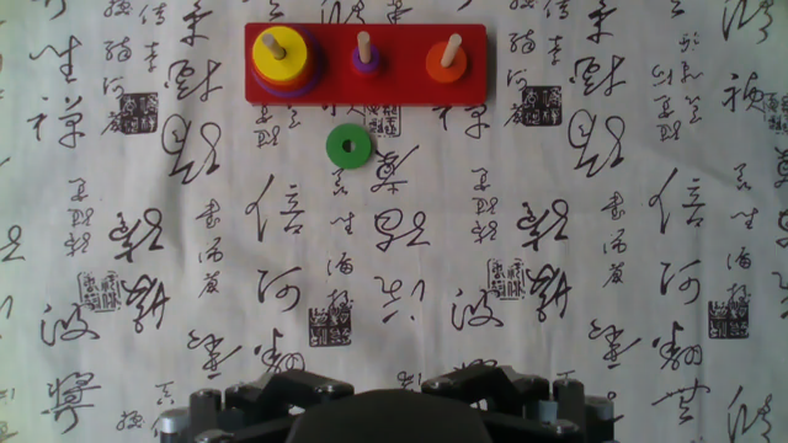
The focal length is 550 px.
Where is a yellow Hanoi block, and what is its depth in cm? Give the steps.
Location: (283, 69)
Endpoints: (261, 73), (300, 35)
Size in pixels = sqrt((300 - 261)^2 + (73 - 35)^2) = 54 px
Real size ≈ 3.8 cm
Depth = focal length * real size / size in pixels = 550 * 3.8 / 54 = 38.7 cm
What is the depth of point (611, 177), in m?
0.428
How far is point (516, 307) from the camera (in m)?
0.424
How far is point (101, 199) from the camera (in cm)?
42.1
